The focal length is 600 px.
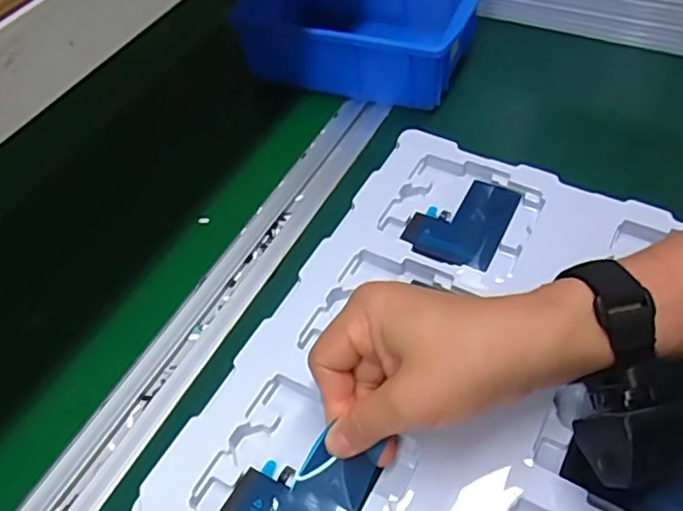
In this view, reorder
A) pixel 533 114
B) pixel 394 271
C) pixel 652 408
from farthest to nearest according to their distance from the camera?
1. pixel 533 114
2. pixel 394 271
3. pixel 652 408

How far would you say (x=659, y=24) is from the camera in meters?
0.533

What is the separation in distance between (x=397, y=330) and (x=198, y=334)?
17.0 cm

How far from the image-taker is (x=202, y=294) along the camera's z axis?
41.6cm

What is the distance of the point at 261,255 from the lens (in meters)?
0.435

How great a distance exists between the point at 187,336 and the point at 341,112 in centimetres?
24.5

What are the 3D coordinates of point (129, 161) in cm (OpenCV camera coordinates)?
(-27.0, -12.0, 76.7)

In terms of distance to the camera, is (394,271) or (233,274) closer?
(394,271)

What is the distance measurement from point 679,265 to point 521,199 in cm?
14.4

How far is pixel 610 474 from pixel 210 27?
2.101ft

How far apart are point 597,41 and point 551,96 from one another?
6.6 cm

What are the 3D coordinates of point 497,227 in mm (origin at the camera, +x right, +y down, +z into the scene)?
(103, -19, 398)

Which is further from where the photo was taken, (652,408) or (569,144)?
(569,144)

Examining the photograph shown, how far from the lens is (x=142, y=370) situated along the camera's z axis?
0.381 metres

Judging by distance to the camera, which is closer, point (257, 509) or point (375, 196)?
point (257, 509)

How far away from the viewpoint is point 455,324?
10.63 inches

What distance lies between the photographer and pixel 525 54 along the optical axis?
0.608 metres

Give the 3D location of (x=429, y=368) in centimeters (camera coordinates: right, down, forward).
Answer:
(3.8, 4.9, 26.2)

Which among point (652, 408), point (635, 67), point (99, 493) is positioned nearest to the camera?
point (652, 408)

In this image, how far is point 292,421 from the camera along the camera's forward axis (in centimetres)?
32.9

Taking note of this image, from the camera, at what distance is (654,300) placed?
0.270m

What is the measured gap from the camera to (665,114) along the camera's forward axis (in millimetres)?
569

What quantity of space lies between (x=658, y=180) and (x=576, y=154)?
0.081 meters
